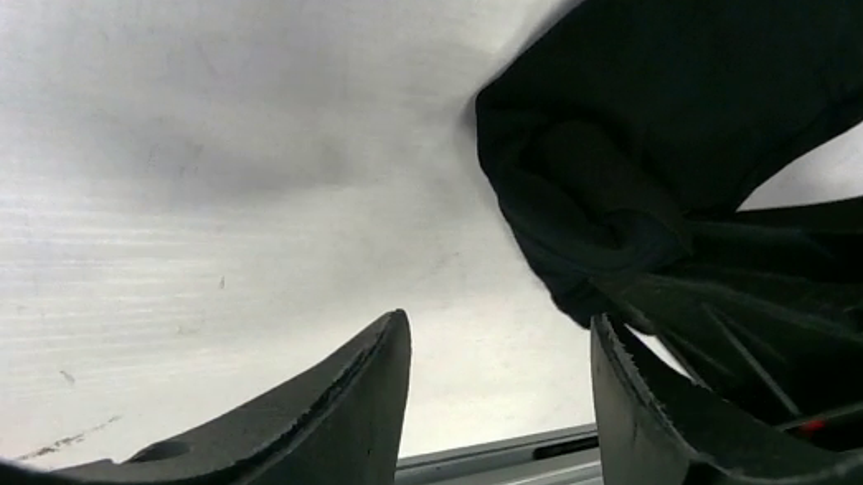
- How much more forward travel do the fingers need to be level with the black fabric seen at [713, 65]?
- ~9.9cm
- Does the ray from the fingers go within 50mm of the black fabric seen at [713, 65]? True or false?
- False
